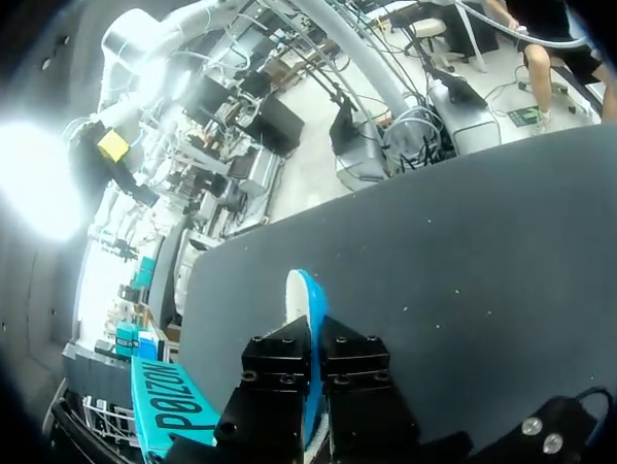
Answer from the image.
| depth offset pixel (223,398) relative to pixel (288,389) | 0.21 meters |
| depth offset pixel (296,129) relative to pixel (286,355) | 1.99 meters |
| depth offset pixel (215,65) relative to pixel (322,138) | 1.12 meters |
| viewer distance to pixel (265,114) | 1.76 meters |
